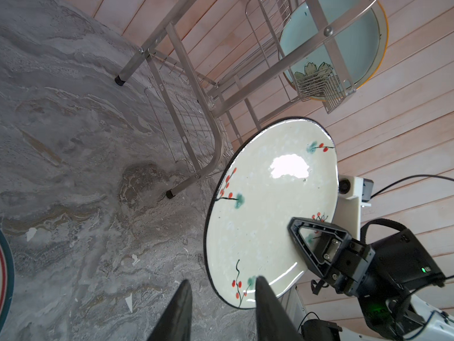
Q: Left or right: which way must the jaws travel to line up with the plate at (x=278, y=182)?
A: right
Q: What's the depth of the plate at (x=278, y=182) in this frame? Use millimeters.
A: 214 millimetres
